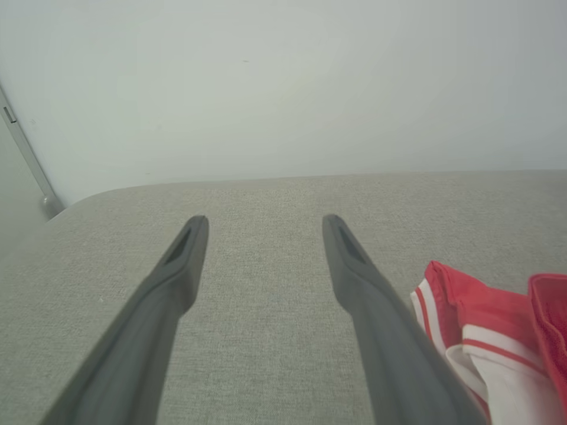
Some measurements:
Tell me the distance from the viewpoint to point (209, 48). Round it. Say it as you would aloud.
Fifty-five centimetres.
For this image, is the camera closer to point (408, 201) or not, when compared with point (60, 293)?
No.
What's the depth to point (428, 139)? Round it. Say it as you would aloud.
Sixty-two centimetres.
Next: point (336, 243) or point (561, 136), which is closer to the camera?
Point (336, 243).
